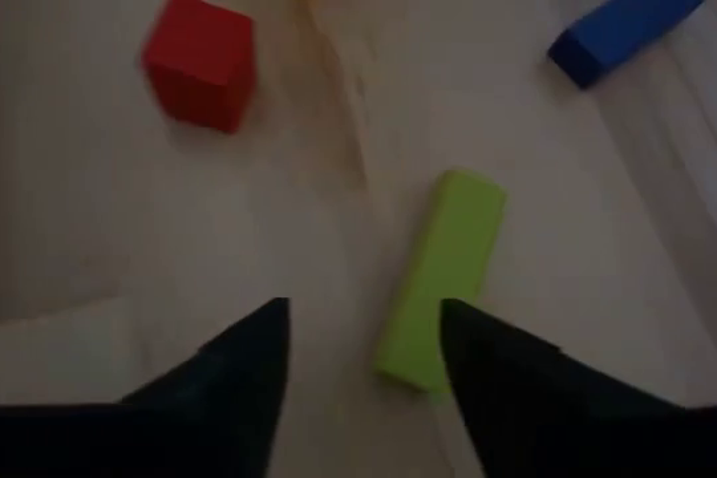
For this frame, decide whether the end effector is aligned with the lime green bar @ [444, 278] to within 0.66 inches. No
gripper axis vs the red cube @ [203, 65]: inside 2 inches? No
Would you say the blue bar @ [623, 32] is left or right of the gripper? Right
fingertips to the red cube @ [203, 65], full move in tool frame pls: 1.9 inches to the left, 2.4 inches up, 1.9 inches forward
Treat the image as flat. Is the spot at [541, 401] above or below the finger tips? Below
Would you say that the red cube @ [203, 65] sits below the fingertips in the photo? No
